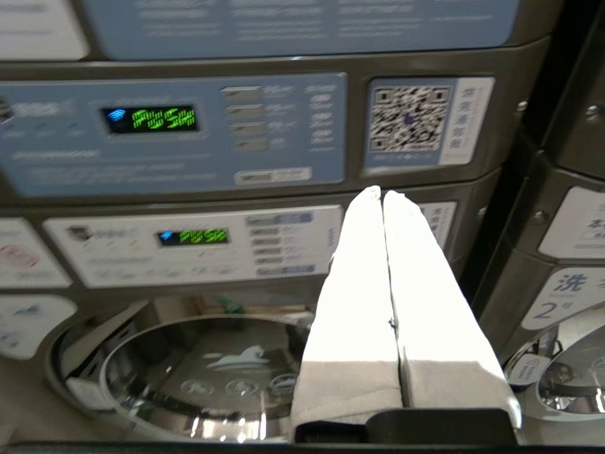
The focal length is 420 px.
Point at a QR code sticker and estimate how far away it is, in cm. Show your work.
Position in the image: (409, 108)
Edge pixels: (372, 119), (445, 119)
Size in pixels = 445 - 372 = 73 px
Real size ~ 6.5 cm
Distance from the camera = focal length * real size / size in pixels = 420 * 6.5 / 73 = 37.4 cm
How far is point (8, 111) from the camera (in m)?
0.305
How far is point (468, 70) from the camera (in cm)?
32.5
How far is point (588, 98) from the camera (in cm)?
38.0
